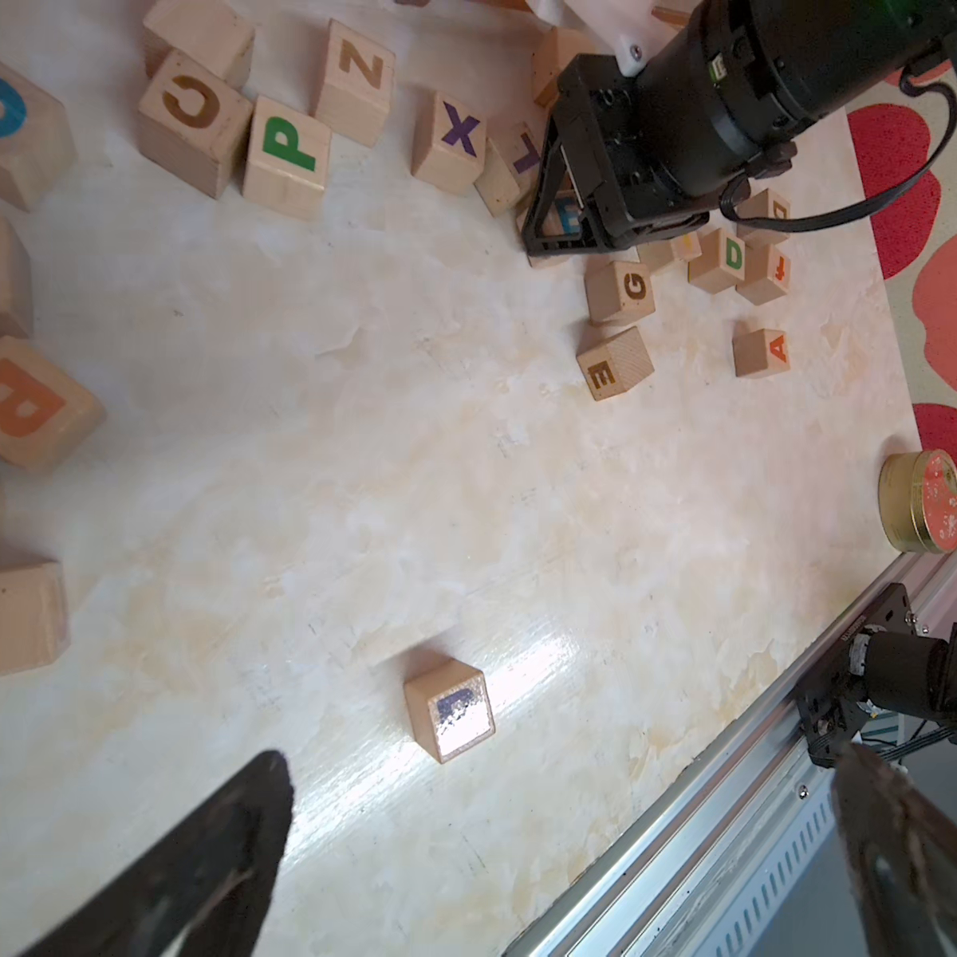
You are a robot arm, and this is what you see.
(1) Looking at this frame, how far are the fingertips from the orange letter at x=1, y=390?
1: 11.3 centimeters 2: 20.0 centimeters 3: 35.2 centimeters 4: 6.4 centimeters
Solution: 2
